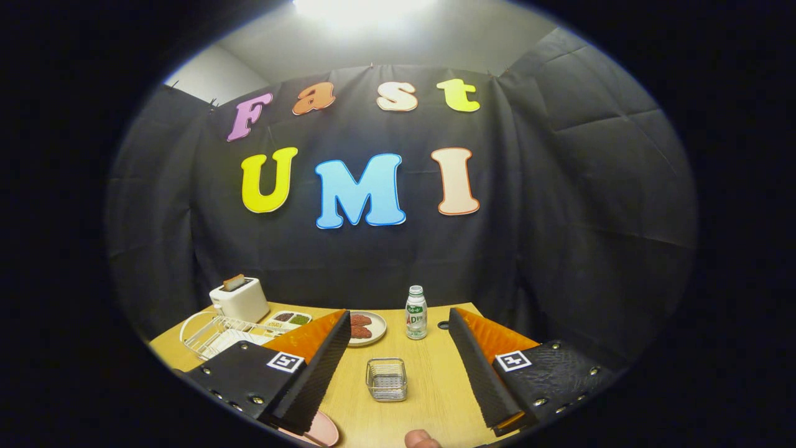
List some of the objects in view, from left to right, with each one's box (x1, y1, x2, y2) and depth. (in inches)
1. yellow letter U: [241, 147, 297, 213]; 27.0 in
2. blue letter M: [315, 154, 405, 229]; 28.3 in
3. white round plate: [348, 310, 387, 347]; 22.9 in
4. white bottle: [405, 286, 427, 340]; 19.6 in

